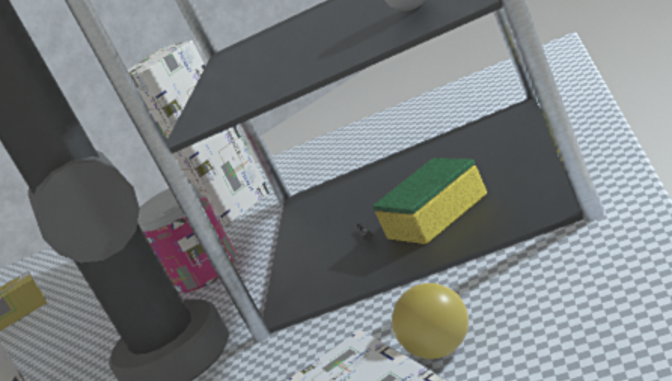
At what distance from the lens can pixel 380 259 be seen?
2.995 feet

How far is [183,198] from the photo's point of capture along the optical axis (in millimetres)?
825

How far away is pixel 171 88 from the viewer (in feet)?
3.719

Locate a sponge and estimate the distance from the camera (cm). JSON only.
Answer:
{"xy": [430, 199], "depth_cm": 89.8}

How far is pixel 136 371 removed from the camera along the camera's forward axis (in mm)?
858

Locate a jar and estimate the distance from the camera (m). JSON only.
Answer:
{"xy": [181, 240], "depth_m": 1.021}

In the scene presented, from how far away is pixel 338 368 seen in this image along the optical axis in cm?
72.6

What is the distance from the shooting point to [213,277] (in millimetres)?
1042

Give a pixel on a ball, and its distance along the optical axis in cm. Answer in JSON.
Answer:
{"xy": [430, 321], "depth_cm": 70.6}
